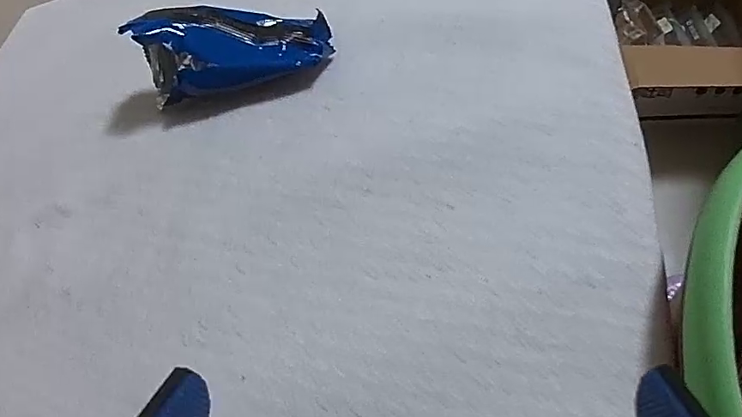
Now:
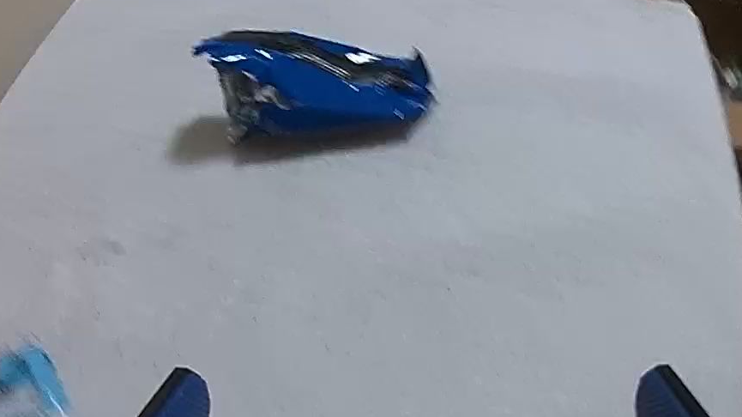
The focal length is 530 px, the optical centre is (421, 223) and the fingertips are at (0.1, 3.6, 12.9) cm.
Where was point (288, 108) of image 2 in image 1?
[200, 69]
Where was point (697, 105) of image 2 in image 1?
[586, 30]
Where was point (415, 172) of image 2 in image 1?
[316, 113]
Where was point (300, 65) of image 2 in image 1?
[211, 33]
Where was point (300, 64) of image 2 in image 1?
[212, 32]
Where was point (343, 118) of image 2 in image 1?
[250, 74]
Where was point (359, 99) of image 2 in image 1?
[264, 55]
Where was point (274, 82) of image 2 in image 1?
[188, 50]
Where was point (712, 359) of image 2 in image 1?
[607, 251]
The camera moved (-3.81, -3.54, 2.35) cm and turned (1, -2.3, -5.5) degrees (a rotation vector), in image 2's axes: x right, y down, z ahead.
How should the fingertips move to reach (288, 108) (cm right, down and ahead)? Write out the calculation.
In image 1: (200, 69)
Lens distortion: too large to triangulate
Depth ≈ 25.4 cm
Right of the camera ≈ -6.6 cm
Down from the camera ≈ -5.7 cm
Offset = (right, down, depth) − fingertips = (-6.6, -5.7, 25.4) − (0.1, 3.6, 12.9) = (-6.7, -9.3, 12.5) cm
Between the fingers? no
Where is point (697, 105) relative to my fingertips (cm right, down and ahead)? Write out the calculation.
In image 1: (586, 30)
Lens distortion: too large to triangulate
Depth ≈ 27.7 cm
Right of the camera ≈ 16.3 cm
Down from the camera ≈ -7.0 cm
Offset = (right, down, depth) − fingertips = (16.3, -7.0, 27.7) − (0.1, 3.6, 12.9) = (16.2, -10.6, 14.8) cm
Between the fingers? no
